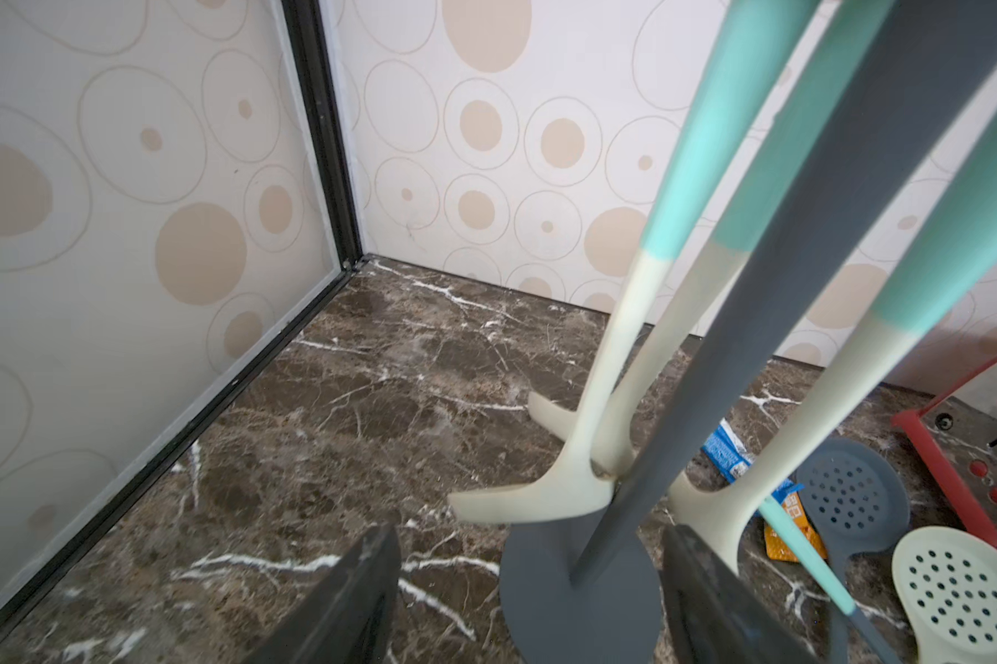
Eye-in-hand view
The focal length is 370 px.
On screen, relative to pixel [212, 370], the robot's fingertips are lower.
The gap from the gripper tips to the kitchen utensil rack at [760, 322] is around 8.4 cm.
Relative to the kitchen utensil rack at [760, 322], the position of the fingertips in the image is lower.
